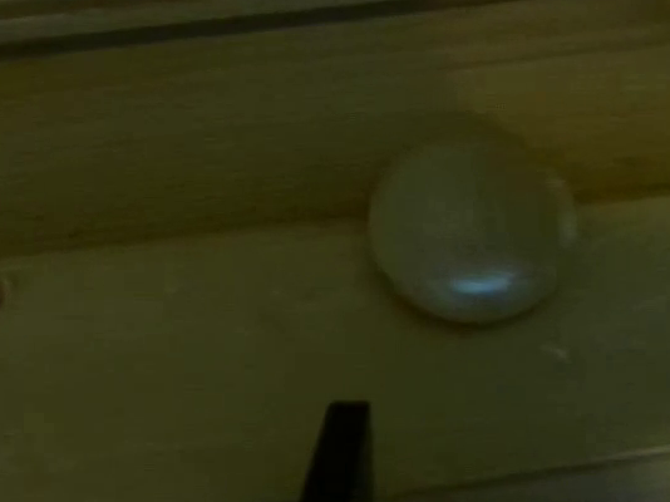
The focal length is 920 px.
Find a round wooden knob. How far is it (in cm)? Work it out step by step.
Position in the image: (471, 230)
Endpoints: (370, 249), (575, 211)
Span in pixels = √((575 - 370)² + (249 - 211)²) = 208 px
Physical span ≈ 4.5 cm
Depth = focal length × physical span / span in pixels = 920 × 4.5 / 208 = 19.9 cm
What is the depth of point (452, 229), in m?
0.19
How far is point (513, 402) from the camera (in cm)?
19.3
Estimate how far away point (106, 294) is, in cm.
20.2
